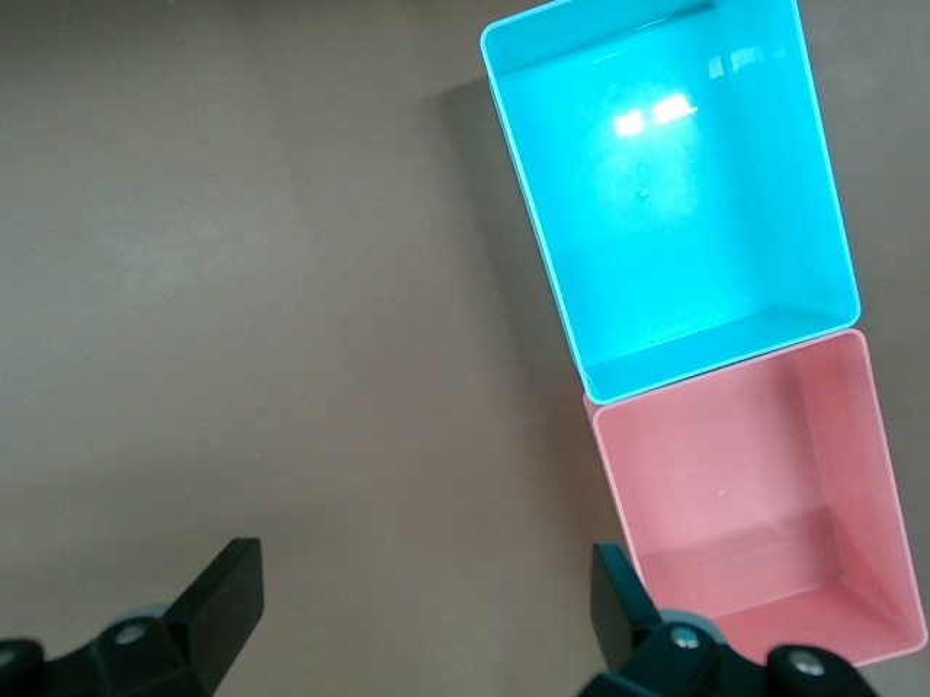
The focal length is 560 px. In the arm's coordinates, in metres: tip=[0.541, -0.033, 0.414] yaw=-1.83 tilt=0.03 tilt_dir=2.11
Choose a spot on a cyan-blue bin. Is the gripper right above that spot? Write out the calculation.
Cyan-blue bin: at (545, 249)
Where the gripper would land: (462, 352)
Offset right in the image ≈ 0.073 m
Offset up in the image ≈ 0.101 m
Image right, in the arm's axes = (cos(yaw), sin(yaw)) = (cos(-1.83), sin(-1.83)) = (-0.256, -0.967)
Image up, in the arm's axes = (-sin(yaw), cos(yaw)) = (0.967, -0.256)
Move = offset right × image right + offset up × image up = 0.073 × (-0.256, -0.967) + 0.101 × (0.967, -0.256) = (0.079, -0.096) m
Goal = tip + move = (0.541, -0.033) + (0.079, -0.096) = (0.620, -0.129) m
Distance to move = √(0.079² + (-0.096)²) = 0.124 m
Lined up (within 0.02 m)? 0.124 ≥ 0.02, so no
